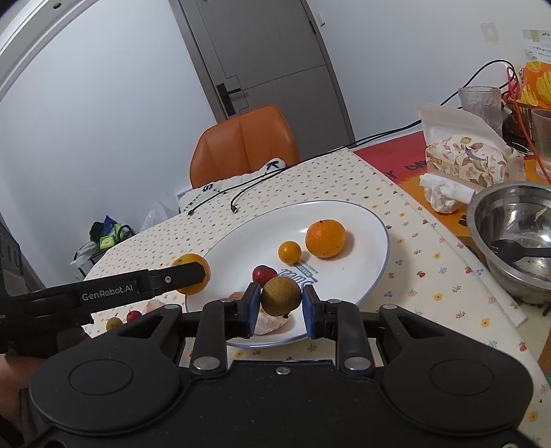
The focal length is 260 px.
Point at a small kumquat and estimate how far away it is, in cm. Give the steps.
Location: (289, 252)
Edges: (279, 247), (300, 257)
Apparent span = √((300 − 279)² + (257 − 247)²) = 23 px
Actual span ≈ 2.6 cm
Distance from the camera = focal length × actual span / apparent span = 260 × 2.6 / 23 = 29.4 cm
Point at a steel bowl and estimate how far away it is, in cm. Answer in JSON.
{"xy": [482, 214], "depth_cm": 18.3}
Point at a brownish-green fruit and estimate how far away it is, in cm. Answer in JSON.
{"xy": [281, 295], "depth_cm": 12.5}
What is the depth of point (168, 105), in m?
1.516
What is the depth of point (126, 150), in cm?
159.5
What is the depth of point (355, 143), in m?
0.570
